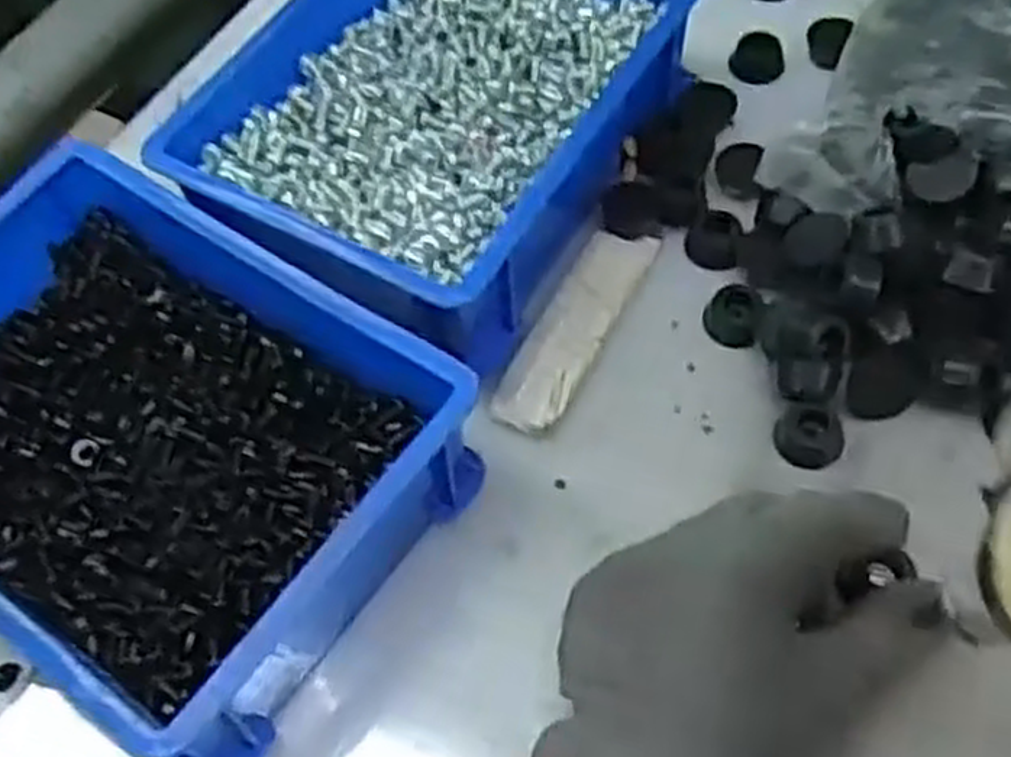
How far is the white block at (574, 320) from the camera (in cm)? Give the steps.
Edge pixels: (624, 239), (513, 429)
Real size ≈ 8.5 cm
Size in the image = √((624 − 513)² + (429 − 239)²) = 220 px
Focal length ≈ 1140 px
Distance from the camera = focal length × real size / size in the image = 1140 × 8.5 / 220 = 44.0 cm
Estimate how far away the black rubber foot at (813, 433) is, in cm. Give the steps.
Edge pixels: (772, 437), (844, 437)
Real size ≈ 2.6 cm
Size in the image = 844 − 772 = 72 px
Distance from the camera = focal length × real size / size in the image = 1140 × 2.6 / 72 = 41.2 cm
